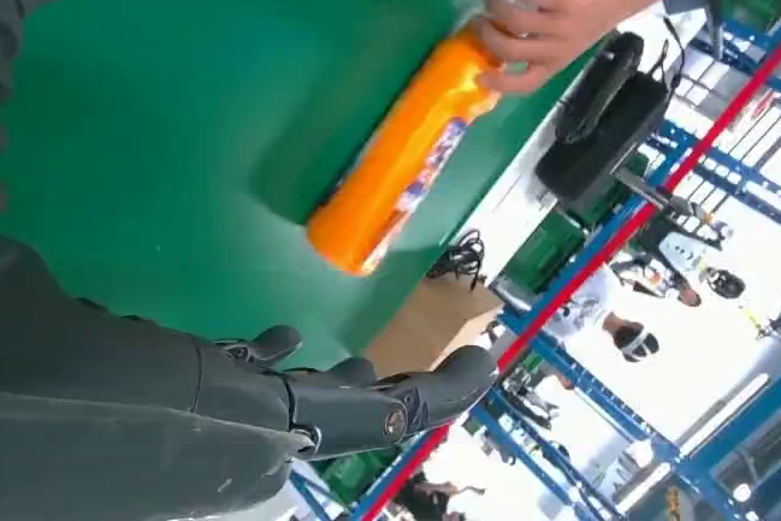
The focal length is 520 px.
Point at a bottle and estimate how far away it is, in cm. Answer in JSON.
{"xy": [353, 229], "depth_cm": 47.4}
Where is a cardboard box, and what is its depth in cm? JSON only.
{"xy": [442, 319], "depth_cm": 84.6}
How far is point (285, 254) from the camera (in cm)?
52.4
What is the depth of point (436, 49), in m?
0.449
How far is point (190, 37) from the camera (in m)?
0.297
